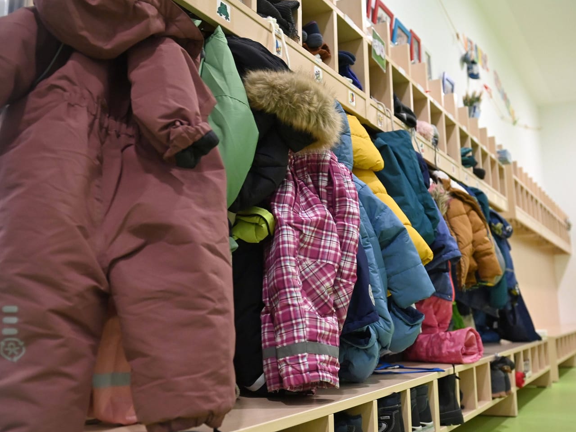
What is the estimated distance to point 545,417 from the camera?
3071 mm

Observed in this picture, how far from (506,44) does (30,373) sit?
7450 mm

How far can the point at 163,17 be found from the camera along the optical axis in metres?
1.24

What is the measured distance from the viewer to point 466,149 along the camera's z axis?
12.9 ft

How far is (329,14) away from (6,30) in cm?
151

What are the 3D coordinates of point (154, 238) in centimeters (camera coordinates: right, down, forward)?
(-25, 4, 104)

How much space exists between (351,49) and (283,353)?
1653mm

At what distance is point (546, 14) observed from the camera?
6403mm

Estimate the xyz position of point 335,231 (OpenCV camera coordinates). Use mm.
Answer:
(135, 43, 1571)

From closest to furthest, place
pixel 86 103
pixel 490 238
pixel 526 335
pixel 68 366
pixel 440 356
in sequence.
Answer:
pixel 68 366
pixel 86 103
pixel 440 356
pixel 490 238
pixel 526 335

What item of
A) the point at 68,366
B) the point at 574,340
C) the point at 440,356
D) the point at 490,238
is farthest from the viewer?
the point at 574,340

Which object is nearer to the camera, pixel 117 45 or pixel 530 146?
pixel 117 45

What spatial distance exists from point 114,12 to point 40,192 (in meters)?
0.41

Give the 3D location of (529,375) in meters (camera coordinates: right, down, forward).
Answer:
(1.57, 1.04, 3.58)

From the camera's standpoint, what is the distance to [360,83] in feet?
8.08

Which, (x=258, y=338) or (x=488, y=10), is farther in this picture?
(x=488, y=10)

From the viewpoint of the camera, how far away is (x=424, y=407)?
1973mm

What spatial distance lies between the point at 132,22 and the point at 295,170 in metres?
0.70

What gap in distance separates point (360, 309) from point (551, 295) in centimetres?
717

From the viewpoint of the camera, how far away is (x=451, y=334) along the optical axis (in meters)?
2.38

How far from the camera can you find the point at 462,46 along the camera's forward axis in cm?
534

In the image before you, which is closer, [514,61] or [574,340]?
[574,340]

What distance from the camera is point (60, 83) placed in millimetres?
1084
